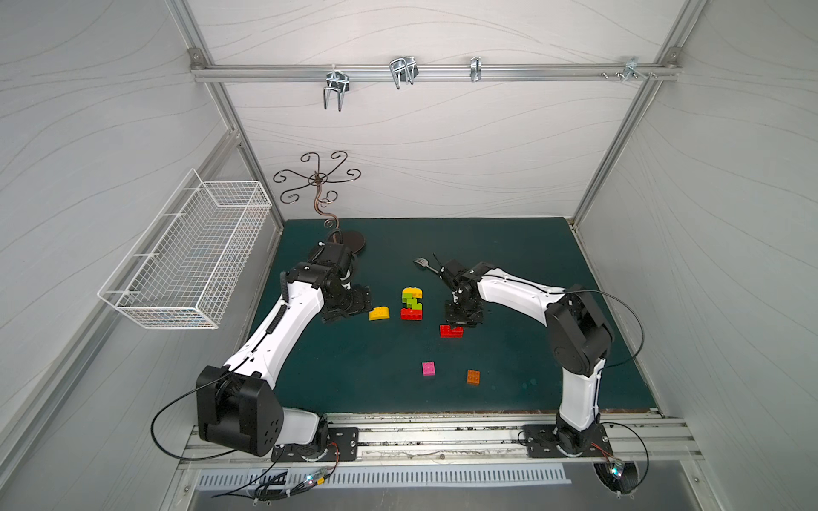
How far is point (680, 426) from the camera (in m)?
0.793
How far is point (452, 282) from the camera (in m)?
0.764
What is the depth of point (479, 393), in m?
0.832
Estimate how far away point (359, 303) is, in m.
0.729
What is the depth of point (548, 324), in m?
0.518
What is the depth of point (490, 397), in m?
0.831
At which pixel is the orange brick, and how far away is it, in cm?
(473, 376), 84.1 cm
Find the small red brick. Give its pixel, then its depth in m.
(407, 314), 0.959 m
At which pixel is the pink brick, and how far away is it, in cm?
(429, 368), 85.7 cm
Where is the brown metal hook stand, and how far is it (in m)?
(354, 242), 1.141 m
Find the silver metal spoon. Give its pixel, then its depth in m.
(423, 262), 1.102 m
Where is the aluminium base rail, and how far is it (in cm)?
(637, 437), 68.8 cm
